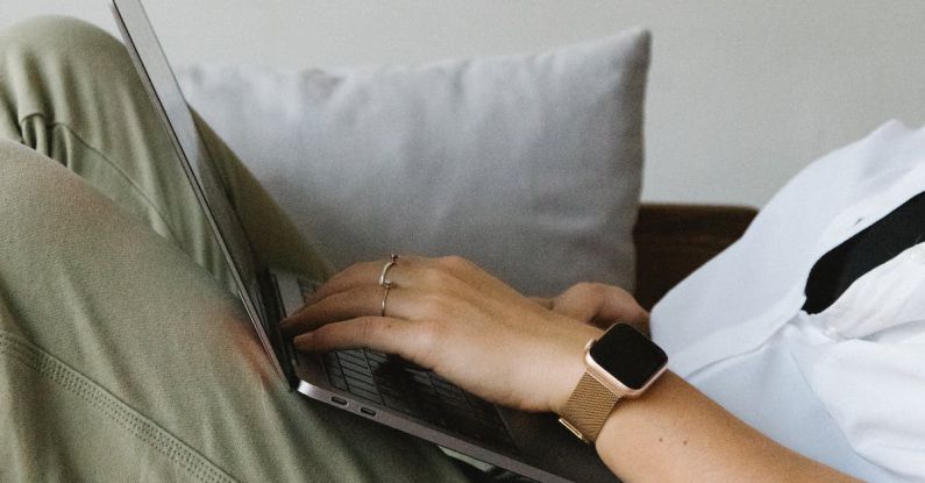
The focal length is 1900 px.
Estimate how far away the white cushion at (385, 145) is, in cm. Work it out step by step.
Opposite edges: (183, 92), (651, 54)
Real span ≈ 35.2 cm
Span in the image = sqrt((651 - 183)^2 + (92 - 54)^2) = 470 px
Depth = focal length * real span / span in the image = 1900 * 35.2 / 470 = 142.3 cm
